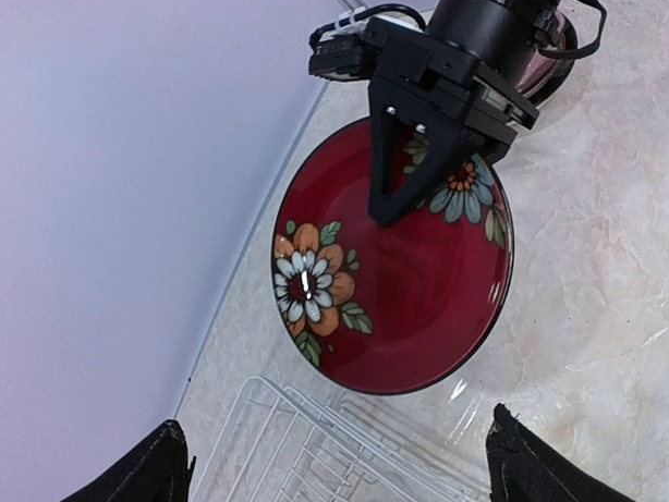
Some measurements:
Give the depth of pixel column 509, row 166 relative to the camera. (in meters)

0.366 meters

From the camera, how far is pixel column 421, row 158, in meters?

0.209 meters

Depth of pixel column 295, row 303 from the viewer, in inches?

9.8 inches

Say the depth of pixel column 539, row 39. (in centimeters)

15.4 centimeters

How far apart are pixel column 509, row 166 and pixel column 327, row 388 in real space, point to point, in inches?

12.1 inches

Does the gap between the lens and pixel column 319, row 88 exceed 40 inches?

nope

